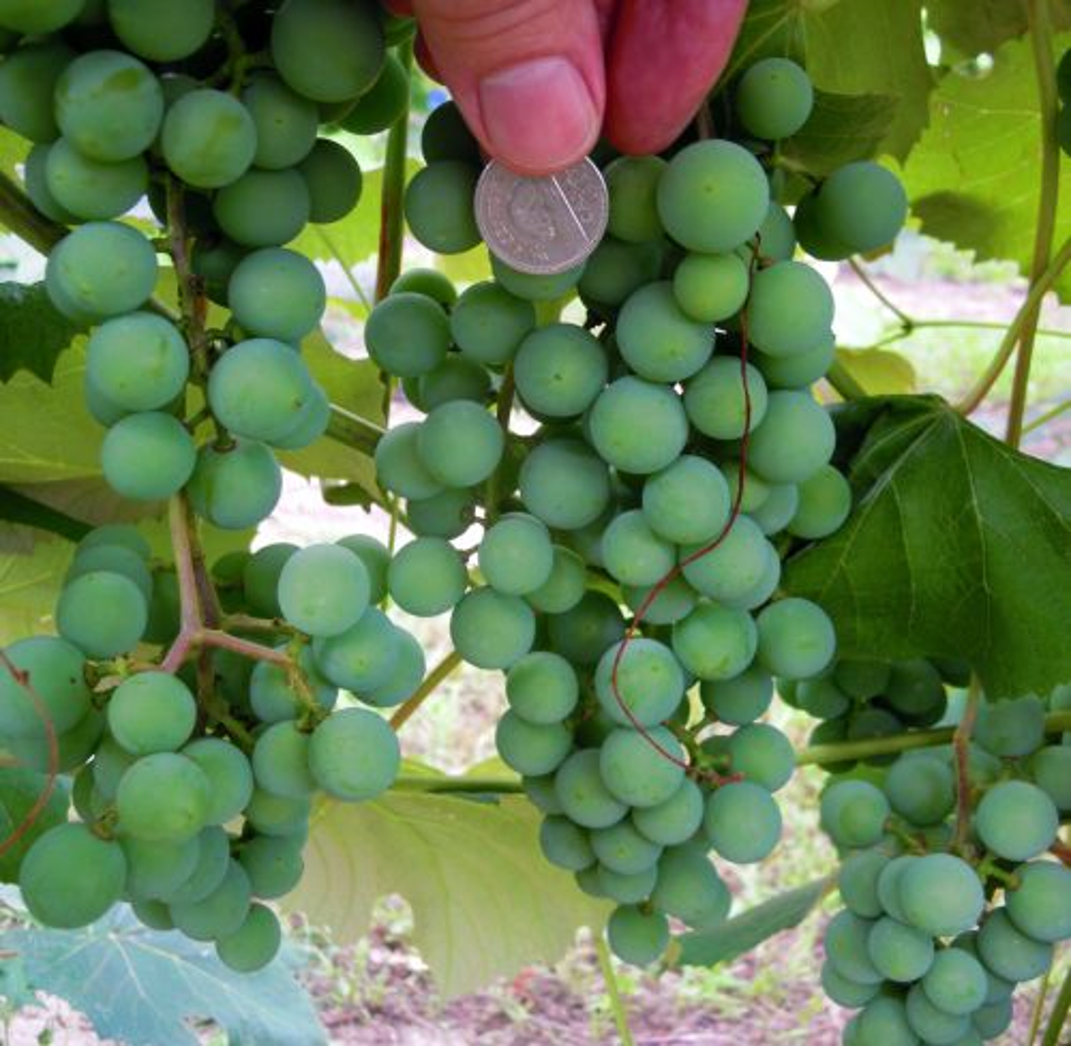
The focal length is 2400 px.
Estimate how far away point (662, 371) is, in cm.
32.0
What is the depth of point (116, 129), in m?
0.30
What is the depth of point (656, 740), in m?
0.34
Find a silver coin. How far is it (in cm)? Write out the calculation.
Location: (542, 217)
Edge pixels: (476, 217), (609, 213)
Size in pixels = sqrt((609 - 476)^2 + (217 - 213)^2) = 133 px
Real size ≈ 1.7 cm
Distance from the camera = focal length * real size / size in pixels = 2400 * 1.7 / 133 = 30.7 cm
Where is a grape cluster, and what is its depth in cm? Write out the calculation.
Location: (630, 498)
Edge pixels: (624, 157), (630, 961)
Size in pixels = sqrt((630 - 624)^2 + (961 - 157)^2) = 804 px
Real size ≈ 11.2 cm
Distance from the camera = focal length * real size / size in pixels = 2400 * 11.2 / 804 = 33.4 cm
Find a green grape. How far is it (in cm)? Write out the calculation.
Location: (712, 196)
Edge pixels: (682, 245), (744, 148)
Size in pixels = sqrt((744 - 682)^2 + (245 - 148)^2) = 115 px
Real size ≈ 1.5 cm
Distance from the camera = focal length * real size / size in pixels = 2400 * 1.5 / 115 = 31.3 cm
